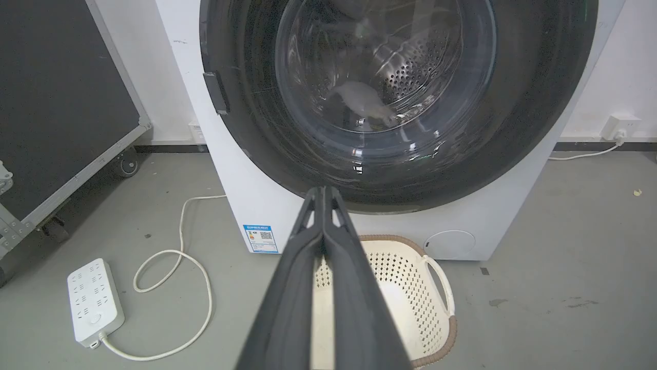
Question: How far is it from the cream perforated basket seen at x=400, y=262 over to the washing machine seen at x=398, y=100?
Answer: 0.358 metres

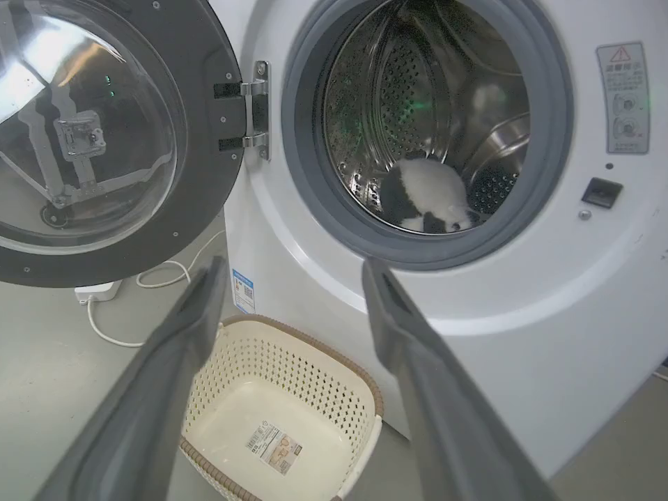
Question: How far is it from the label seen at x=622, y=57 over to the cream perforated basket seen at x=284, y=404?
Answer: 0.635 metres

